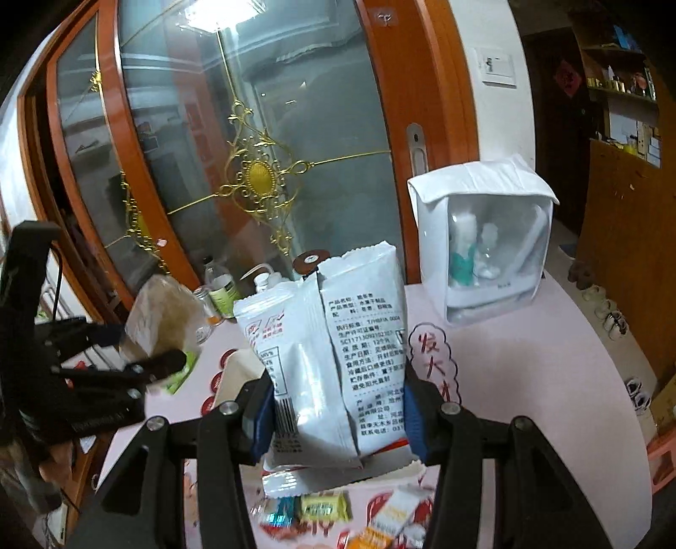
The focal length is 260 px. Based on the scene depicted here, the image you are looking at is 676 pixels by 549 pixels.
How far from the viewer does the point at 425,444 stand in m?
0.06

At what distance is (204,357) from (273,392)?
0.57 m

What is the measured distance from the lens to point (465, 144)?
40.6 centimetres

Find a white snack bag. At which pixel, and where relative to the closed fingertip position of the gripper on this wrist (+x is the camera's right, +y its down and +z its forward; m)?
(338, 347), offset (-0.001, -0.015, -0.034)

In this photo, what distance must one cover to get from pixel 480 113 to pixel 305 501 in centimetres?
72.3

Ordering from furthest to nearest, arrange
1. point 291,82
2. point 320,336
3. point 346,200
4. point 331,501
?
1. point 346,200
2. point 291,82
3. point 331,501
4. point 320,336

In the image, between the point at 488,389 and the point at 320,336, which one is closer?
the point at 320,336

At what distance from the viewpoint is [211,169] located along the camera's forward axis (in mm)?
497

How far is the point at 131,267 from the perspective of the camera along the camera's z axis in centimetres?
71.9

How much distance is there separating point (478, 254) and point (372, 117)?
1.096ft

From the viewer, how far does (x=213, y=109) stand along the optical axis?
41.2 centimetres

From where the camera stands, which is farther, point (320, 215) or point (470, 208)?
point (320, 215)

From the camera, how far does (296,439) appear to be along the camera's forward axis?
0.09 metres

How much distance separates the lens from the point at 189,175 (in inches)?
19.88

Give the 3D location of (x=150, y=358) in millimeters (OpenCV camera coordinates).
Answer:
(-123, 44, 132)

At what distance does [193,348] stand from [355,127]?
0.65 m

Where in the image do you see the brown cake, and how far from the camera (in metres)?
[163, 314], 0.144 metres

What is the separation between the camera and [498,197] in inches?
13.45

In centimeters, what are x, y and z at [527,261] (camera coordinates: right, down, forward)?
(35.2, -5.4, 38.6)
